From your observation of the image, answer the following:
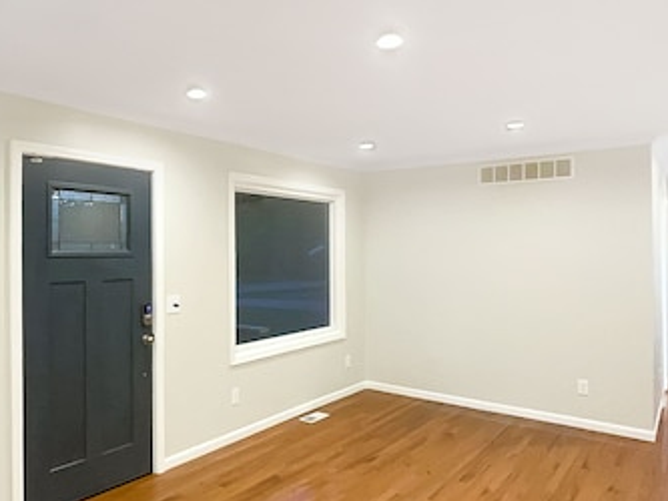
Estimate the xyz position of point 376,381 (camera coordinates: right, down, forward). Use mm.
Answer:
(387, 1394, 6227)

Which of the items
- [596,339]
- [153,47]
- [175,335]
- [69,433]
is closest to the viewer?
[153,47]

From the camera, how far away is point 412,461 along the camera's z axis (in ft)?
13.9

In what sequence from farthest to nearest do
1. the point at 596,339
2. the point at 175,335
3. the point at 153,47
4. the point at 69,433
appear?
the point at 596,339, the point at 175,335, the point at 69,433, the point at 153,47

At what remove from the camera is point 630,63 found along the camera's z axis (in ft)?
9.42

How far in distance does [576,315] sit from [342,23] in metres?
3.85

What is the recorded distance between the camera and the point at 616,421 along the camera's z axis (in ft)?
16.5

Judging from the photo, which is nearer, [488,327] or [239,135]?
[239,135]

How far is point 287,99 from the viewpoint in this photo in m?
3.28

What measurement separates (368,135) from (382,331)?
8.12 ft

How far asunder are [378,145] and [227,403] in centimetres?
248

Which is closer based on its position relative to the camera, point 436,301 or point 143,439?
point 143,439

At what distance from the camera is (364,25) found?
2.22 metres

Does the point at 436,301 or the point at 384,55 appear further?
the point at 436,301

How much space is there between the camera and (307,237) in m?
5.68

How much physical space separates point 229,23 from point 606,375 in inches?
172

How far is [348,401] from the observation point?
569 centimetres

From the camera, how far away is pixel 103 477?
3384 millimetres

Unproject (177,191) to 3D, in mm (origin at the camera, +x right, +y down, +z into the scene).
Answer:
(-1160, -436, 3890)

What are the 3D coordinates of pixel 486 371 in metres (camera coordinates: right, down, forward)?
(1.36, 1.11, 5.58)

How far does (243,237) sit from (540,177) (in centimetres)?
270

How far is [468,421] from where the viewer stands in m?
5.24

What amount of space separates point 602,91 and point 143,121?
2.80 m
